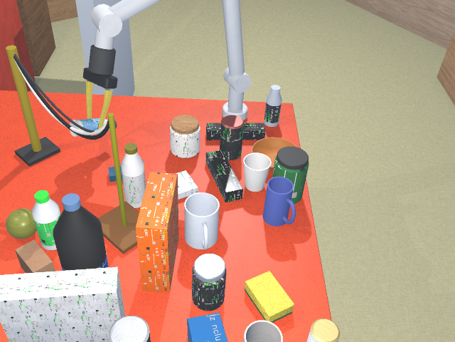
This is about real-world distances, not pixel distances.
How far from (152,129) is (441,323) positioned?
4.171 feet

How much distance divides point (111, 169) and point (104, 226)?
20.9 cm

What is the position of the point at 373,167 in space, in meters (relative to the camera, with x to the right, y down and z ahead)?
(0.741, -0.016, 2.482)

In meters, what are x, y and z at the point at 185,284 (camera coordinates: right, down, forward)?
(-0.095, 0.258, 1.112)

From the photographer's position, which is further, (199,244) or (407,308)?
(407,308)

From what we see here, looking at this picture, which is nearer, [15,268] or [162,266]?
[162,266]

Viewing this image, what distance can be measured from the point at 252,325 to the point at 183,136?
636 millimetres

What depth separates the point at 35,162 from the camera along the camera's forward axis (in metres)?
1.394

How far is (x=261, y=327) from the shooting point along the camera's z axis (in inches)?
36.75

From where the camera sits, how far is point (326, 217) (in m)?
2.199

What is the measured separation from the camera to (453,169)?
2.507 meters

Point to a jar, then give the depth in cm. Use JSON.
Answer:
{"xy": [208, 282], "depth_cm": 99.8}

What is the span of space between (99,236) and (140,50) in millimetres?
2586

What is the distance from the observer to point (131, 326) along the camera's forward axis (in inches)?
35.59

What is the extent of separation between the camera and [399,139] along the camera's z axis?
2679mm

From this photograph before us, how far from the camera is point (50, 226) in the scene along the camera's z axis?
1.116 m

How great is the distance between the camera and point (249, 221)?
1270mm

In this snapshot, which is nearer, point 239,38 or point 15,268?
point 15,268
